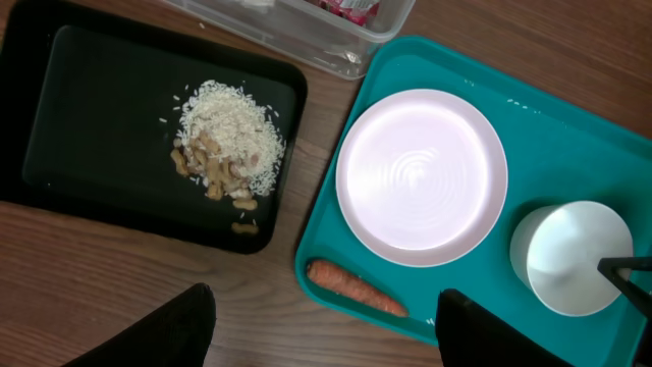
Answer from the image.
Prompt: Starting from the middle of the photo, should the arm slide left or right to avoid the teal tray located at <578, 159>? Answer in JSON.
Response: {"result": "left"}

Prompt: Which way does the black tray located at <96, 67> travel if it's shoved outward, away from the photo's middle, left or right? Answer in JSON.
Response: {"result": "left"}

